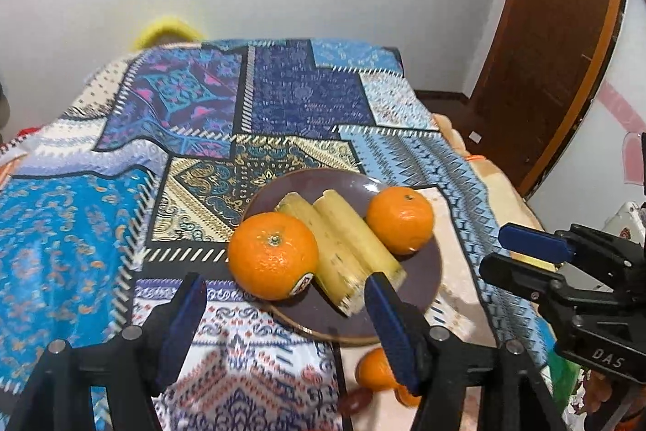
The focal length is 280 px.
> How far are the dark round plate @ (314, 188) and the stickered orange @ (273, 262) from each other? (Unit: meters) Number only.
0.137
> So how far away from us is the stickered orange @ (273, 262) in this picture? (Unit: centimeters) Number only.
17.8
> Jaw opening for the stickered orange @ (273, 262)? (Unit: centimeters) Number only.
6.3
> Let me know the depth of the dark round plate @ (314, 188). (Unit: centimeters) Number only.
29.9
